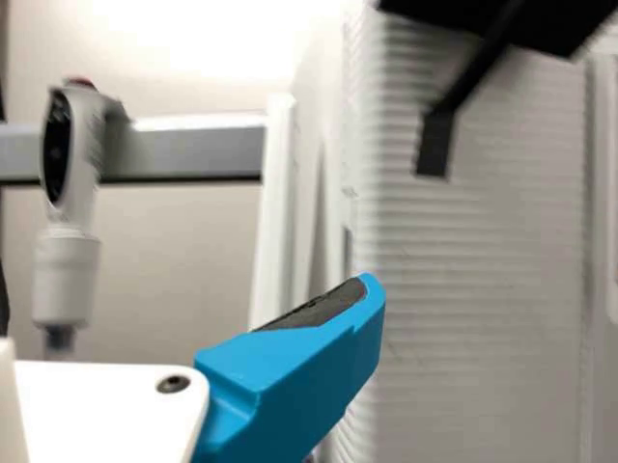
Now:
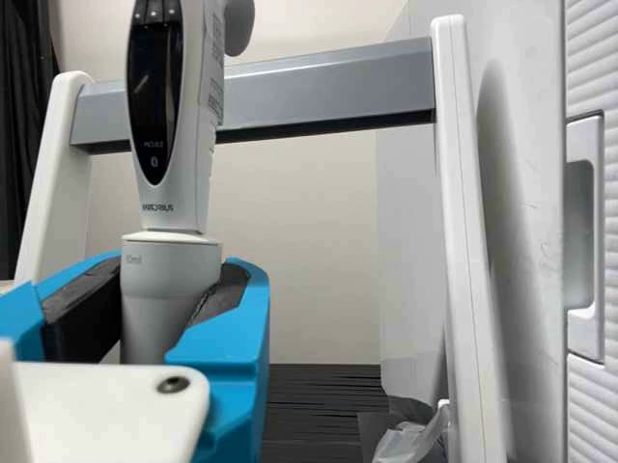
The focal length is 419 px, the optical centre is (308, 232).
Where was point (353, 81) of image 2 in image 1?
[202, 146]
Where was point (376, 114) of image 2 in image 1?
[217, 175]
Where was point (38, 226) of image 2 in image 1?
out of view
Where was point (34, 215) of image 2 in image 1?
out of view
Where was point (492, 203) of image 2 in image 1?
[319, 256]
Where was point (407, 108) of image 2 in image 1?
[242, 173]
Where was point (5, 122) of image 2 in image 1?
out of view
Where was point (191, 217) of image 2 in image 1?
moved
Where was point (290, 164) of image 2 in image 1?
[225, 199]
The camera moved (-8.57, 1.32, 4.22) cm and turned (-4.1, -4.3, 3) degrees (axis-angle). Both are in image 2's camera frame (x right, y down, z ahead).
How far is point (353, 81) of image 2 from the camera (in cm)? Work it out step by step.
Same point in image 1: (202, 146)
Lens distortion: small
Without the rotation = (202, 146) rotated by (4.1, 4.3, -3) degrees = (228, 121)
Disparity in x = 228 − 353 = -125 px
Pixels from centre = 228 − 308 = -80 px
Depth = (focal length × move right − pixels from centre × move ahead) / disparity = (419 × (-8.57) − (-80) × 4.22) / (-125) = (-3590.83 − (-337.6)) / (-125) = -3253.23 / (-125) = 26.0 cm
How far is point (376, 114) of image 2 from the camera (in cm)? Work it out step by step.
Same point in image 1: (217, 175)
Lens distortion: small
Without the rotation = (217, 175) rotated by (4.1, 4.3, -3) degrees = (245, 149)
Disparity in x = 245 − 376 = -131 px
Pixels from centre = 245 − 308 = -63 px
Depth = (focal length × move right − pixels from centre × move ahead) / disparity = (419 × (-8.57) − (-63) × 4.22) / (-131) = (-3590.83 − (-265.86)) / (-131) = -3324.97 / (-131) = 25.4 cm
